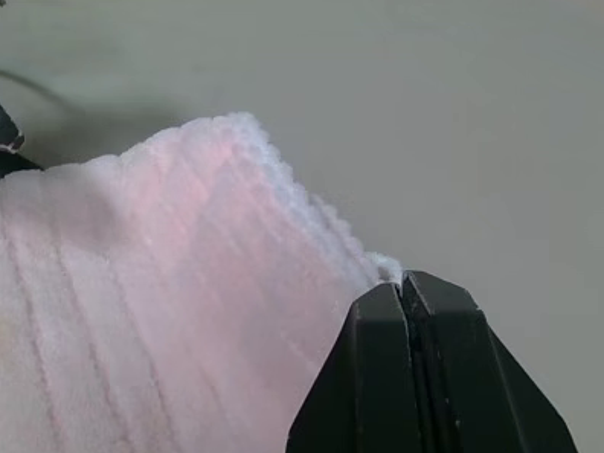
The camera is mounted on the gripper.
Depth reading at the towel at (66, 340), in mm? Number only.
137
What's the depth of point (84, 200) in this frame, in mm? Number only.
178
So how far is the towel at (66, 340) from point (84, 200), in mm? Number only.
54
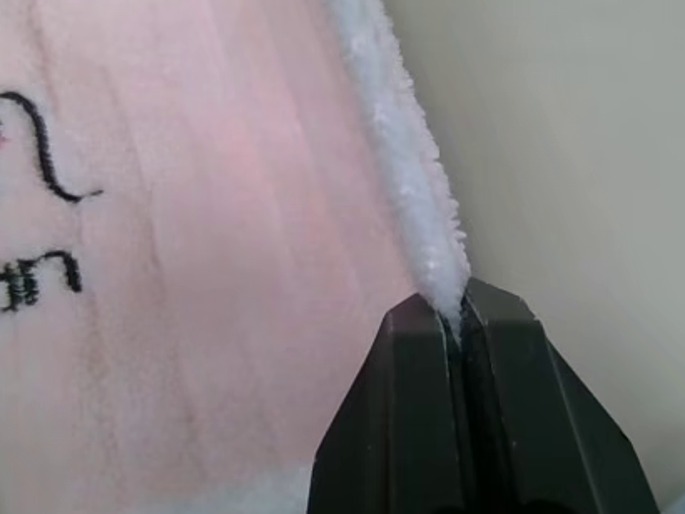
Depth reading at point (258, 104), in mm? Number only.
151
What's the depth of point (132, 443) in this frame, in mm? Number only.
130
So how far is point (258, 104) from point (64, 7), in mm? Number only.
52
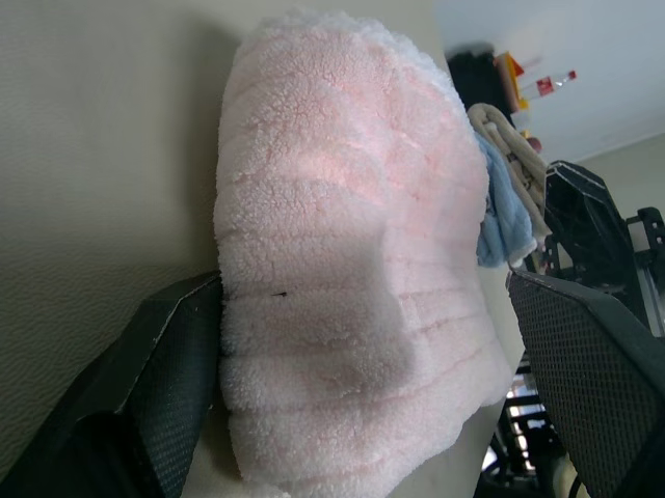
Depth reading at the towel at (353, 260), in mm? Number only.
87
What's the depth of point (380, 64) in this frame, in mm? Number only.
103
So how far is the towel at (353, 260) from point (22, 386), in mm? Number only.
62
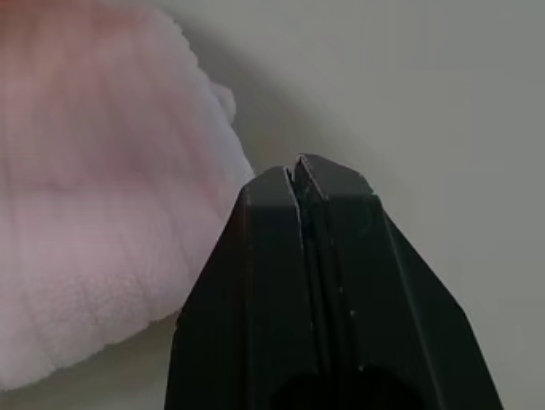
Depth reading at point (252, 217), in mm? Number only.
74
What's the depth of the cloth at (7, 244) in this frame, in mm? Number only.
140
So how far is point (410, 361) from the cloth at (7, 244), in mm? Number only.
108
